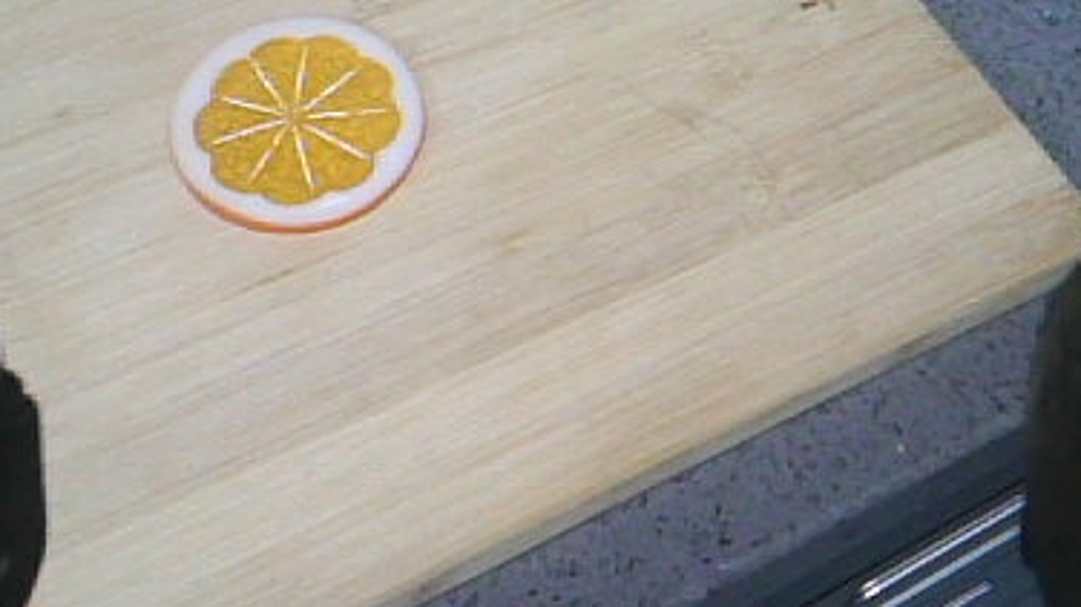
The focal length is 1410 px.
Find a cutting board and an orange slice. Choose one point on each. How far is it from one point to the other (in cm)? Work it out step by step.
Cutting board: at (720, 179), depth ≈ 32.7 cm
Orange slice: at (297, 116), depth ≈ 32.4 cm
Offset in the image plane ≈ 9.9 cm
Depth offset = 32.7 − 32.4 = 0.3 cm
Straight-line distance = √(offset in the image plane² + depth offset²) = √(9.9² + 0.3²) = 9.9 cm
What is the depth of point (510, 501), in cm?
28.2
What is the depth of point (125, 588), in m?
0.267
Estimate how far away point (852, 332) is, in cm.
30.7
